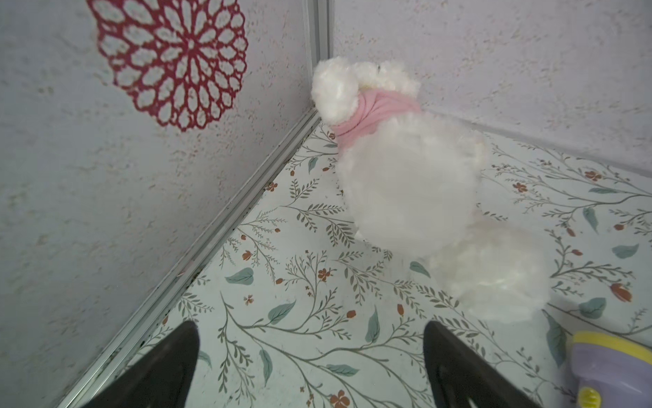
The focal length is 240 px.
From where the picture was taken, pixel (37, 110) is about 0.162m away.
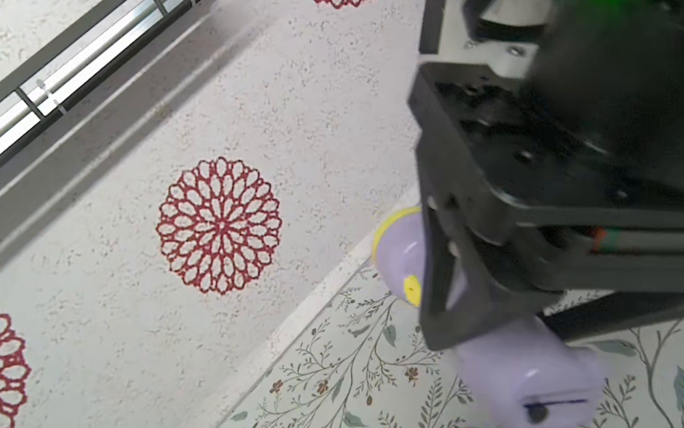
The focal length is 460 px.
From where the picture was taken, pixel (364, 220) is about 0.670m away.
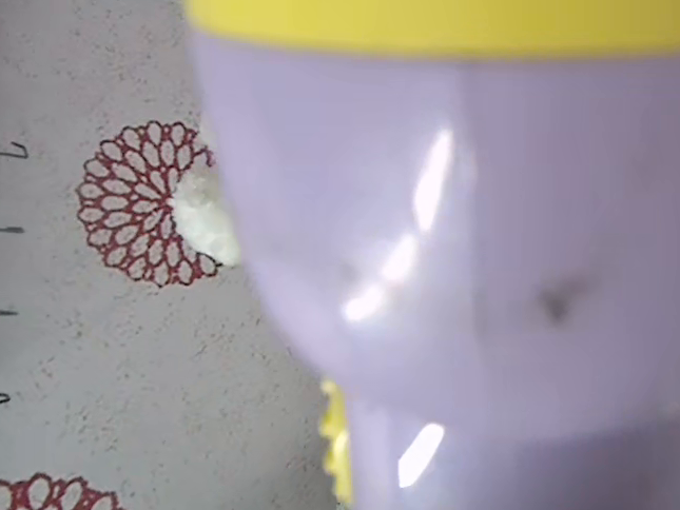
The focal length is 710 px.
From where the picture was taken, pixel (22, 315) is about 0.797m away.
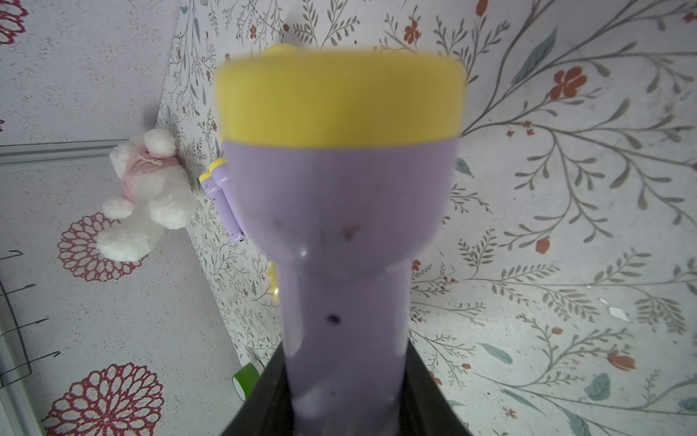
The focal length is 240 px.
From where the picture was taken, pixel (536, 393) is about 0.196m away.
